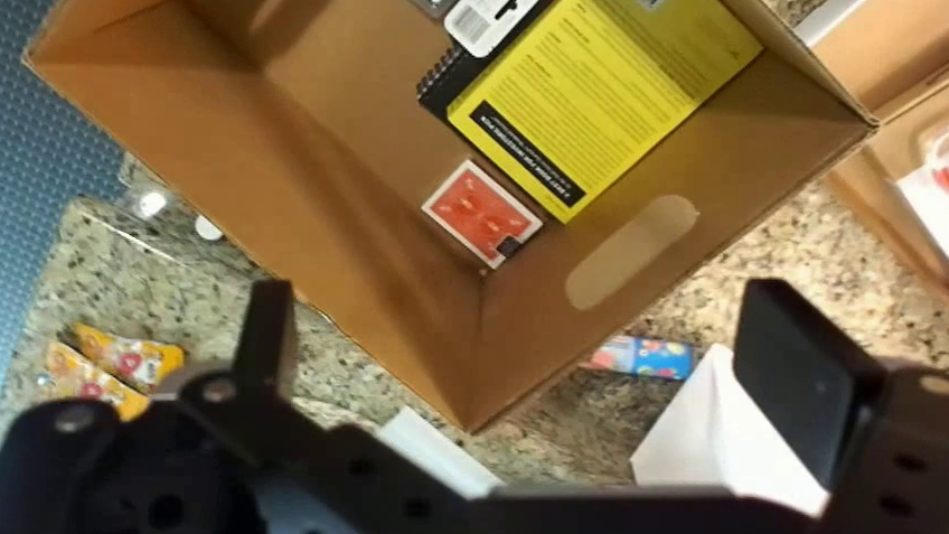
In comparison with the box at (x=339, y=223), is the yellow book positioned left or right in the photo? Format: JSON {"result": "right"}
which way does the box at (x=339, y=223) need to move to get to the red card pack? left or right? Format: JSON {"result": "right"}
Is the red card pack too big across to fit between gripper fingers set to 10 cm? Format: JSON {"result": false}
Which direction in the image, down or up, should the red card pack be moved toward the yellow book? Format: JSON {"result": "up"}
